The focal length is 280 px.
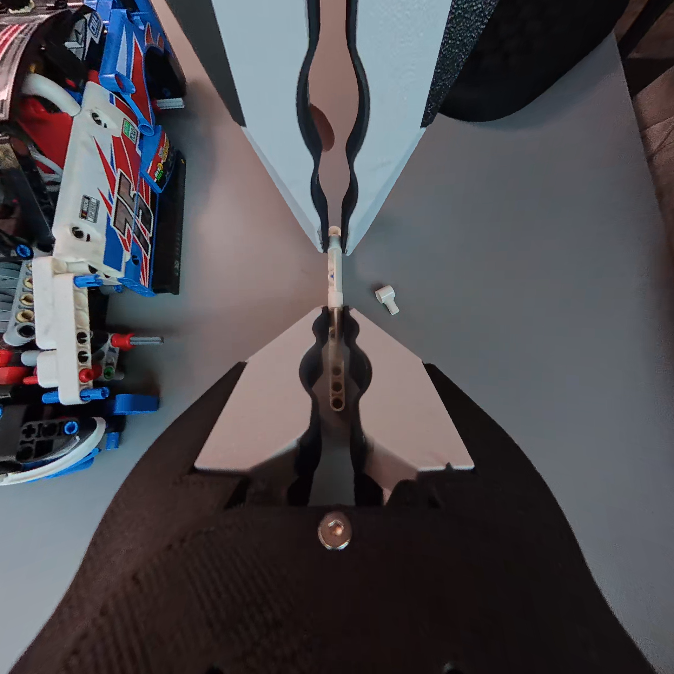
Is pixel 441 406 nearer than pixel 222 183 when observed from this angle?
Yes

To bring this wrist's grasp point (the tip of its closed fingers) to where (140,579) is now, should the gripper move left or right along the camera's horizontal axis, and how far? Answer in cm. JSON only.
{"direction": "left", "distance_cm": 3.1}

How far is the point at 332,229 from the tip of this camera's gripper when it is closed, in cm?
4.6

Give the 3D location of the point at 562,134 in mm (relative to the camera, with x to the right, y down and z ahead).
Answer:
(149, -133, 187)

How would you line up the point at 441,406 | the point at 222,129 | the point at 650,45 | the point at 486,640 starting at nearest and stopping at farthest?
1. the point at 486,640
2. the point at 441,406
3. the point at 222,129
4. the point at 650,45

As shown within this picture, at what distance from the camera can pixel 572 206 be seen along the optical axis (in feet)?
0.568

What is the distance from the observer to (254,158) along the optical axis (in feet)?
0.612

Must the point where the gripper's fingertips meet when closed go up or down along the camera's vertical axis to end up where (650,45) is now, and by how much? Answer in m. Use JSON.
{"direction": "up", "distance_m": 1.172}

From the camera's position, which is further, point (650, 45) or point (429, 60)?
point (650, 45)

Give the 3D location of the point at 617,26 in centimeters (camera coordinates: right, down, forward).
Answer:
(108.0, -119.4, 108.9)

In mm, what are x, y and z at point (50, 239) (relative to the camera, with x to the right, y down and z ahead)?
(-122, -41, 121)

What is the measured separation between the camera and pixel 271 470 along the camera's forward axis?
0.065m

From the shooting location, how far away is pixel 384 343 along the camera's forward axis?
10.5 cm

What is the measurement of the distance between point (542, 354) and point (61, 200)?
0.788 feet

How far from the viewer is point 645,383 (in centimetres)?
14.5

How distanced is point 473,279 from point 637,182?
0.417 feet

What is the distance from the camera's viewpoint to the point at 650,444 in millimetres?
138

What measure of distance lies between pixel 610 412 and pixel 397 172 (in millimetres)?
157

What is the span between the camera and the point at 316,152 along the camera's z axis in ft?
0.340

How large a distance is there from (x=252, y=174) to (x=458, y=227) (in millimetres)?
134

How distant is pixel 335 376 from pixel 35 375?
128 mm

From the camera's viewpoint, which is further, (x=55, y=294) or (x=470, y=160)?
(x=470, y=160)

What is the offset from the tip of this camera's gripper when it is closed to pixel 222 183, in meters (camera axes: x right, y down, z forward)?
(-0.074, -0.084, 0.029)

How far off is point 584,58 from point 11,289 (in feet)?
1.251

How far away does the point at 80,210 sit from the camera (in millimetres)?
124

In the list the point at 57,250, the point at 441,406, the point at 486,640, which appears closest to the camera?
the point at 486,640

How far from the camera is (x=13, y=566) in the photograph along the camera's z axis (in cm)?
12.8
